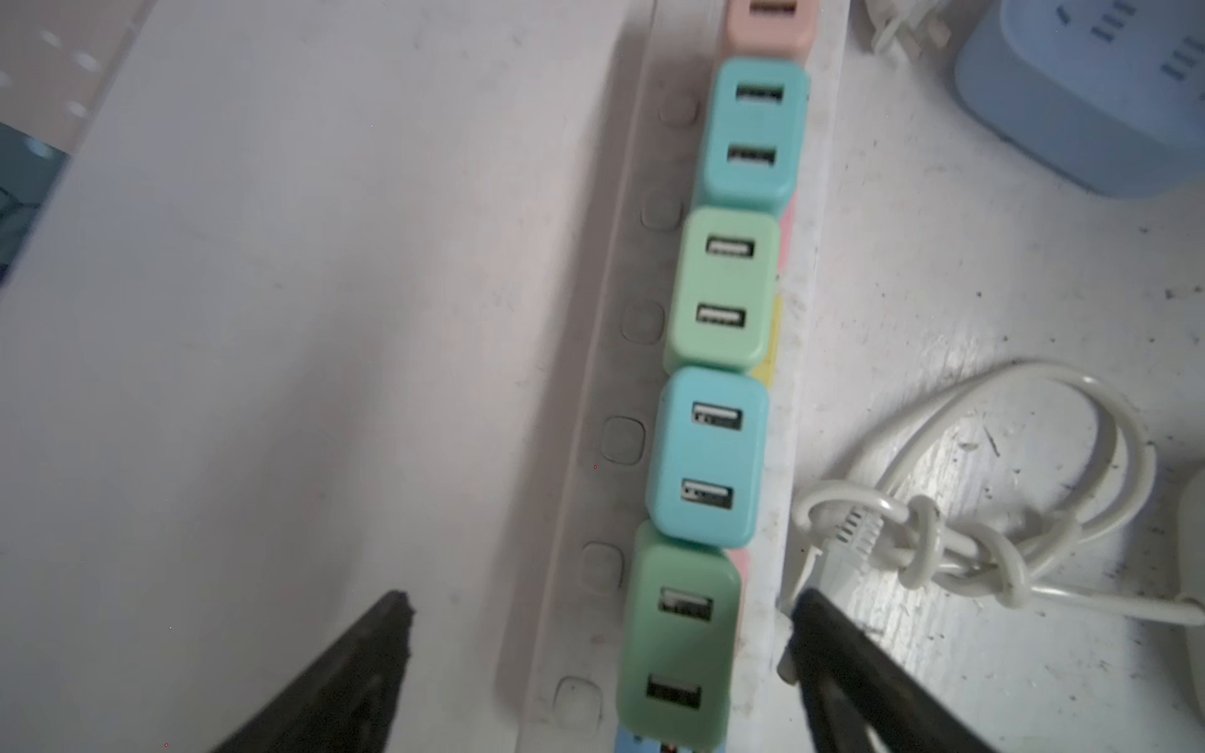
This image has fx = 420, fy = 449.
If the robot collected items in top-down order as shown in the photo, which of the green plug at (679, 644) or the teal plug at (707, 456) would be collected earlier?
the teal plug
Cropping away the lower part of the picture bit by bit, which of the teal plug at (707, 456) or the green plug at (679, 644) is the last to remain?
the teal plug
